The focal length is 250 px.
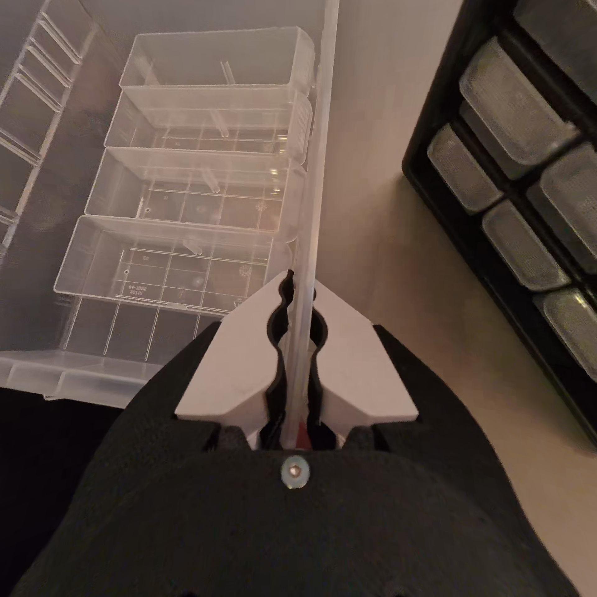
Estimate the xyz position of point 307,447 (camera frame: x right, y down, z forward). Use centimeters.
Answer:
(0.6, 10.6, 17.8)

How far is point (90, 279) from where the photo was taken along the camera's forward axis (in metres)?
0.203

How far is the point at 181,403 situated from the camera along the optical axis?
66mm

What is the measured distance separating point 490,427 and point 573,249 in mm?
135

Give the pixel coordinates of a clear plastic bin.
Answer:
(320, 161)

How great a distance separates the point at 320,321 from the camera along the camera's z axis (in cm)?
9.8

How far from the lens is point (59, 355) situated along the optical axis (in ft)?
0.621

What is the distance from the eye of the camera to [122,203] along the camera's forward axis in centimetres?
21.5

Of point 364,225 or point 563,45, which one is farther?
point 364,225

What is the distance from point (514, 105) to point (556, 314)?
112mm

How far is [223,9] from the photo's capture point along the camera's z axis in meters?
0.178

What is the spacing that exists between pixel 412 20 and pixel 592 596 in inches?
18.31

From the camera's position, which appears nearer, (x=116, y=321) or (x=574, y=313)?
(x=574, y=313)

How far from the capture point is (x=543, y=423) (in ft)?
0.597

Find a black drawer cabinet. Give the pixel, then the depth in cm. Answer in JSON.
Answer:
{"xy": [516, 181], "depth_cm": 13.4}

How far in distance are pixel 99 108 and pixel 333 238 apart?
230 mm

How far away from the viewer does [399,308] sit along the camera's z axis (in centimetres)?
20.7

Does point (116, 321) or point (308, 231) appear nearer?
point (308, 231)

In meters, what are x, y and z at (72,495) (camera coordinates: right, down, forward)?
(-0.162, 0.141, 0.179)
